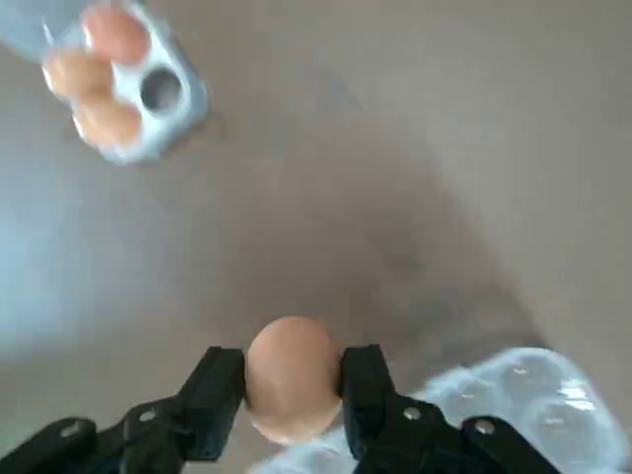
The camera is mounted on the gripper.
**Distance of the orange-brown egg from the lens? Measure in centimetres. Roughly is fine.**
13 cm

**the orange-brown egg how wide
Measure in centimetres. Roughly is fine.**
3 cm

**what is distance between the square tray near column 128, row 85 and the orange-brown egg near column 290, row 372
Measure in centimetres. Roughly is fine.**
30 cm

